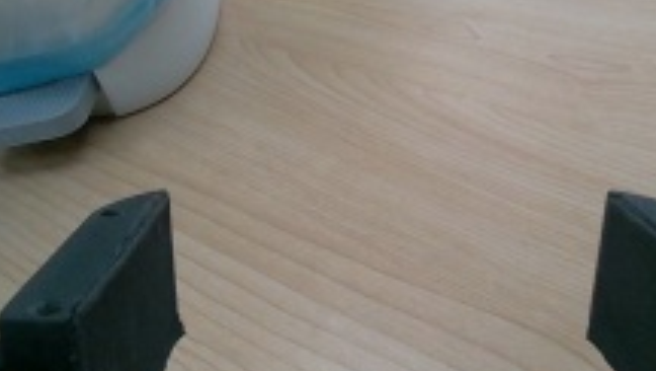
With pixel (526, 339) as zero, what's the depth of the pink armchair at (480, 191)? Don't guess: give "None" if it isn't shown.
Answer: None
am i right that pixel (402, 217) is further from camera than the small grey pedal
Don't guess: give "None" if it isn't shown.
Answer: No
